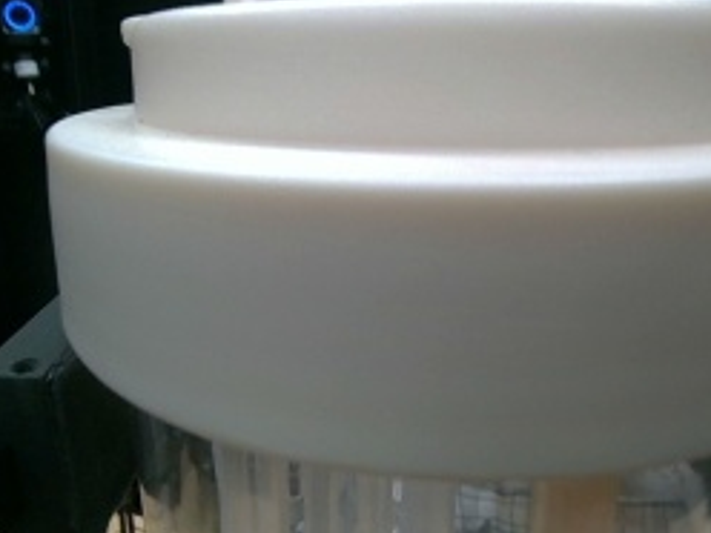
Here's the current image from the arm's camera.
Q1. What's the z-distance of the spot at [27, 50] from the camera? I need it in m.
A1. 1.25 m

Q2. Which of these two is further from the camera: the spot at [30, 133], the spot at [47, 462]?
A2. the spot at [30, 133]

Q3. What's the camera depth reading for the spot at [121, 1]? I need it in m.
A3. 1.32 m

Q4. Kindly provide the distance between the spot at [121, 1] and the spot at [18, 308]. I need it in m.
A4. 0.69 m

